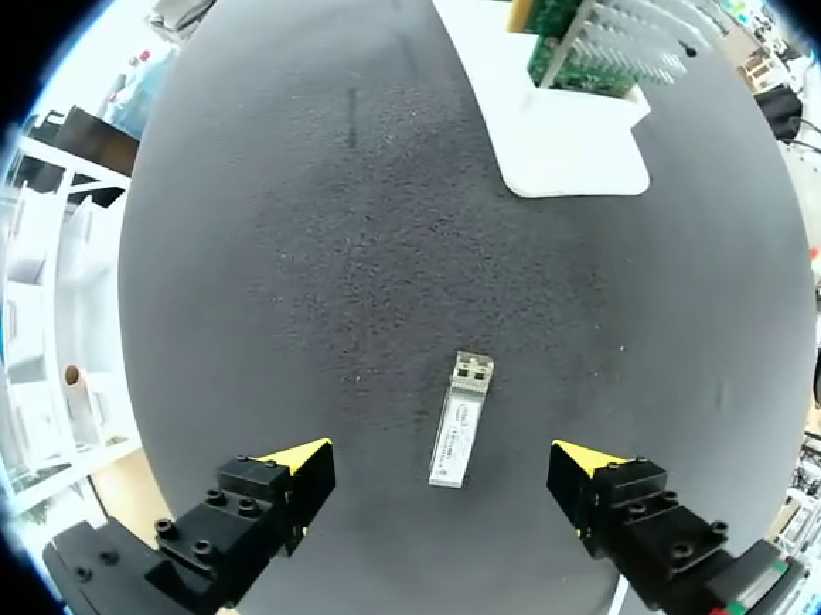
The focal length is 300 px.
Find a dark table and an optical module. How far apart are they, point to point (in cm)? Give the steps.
Dark table: at (286, 273), depth ≈ 11.2 cm
Optical module: at (457, 419), depth ≈ 11.1 cm
Gap across the image ≈ 9.2 cm
Depth gap = 11.2 − 11.1 = 0.1 cm
Total distance = √(gap across the image² + depth gap²) = √(9.2² + 0.1²) = 9.2 cm
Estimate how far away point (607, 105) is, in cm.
10.9
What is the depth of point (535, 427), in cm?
11.9
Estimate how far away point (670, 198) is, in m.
0.116
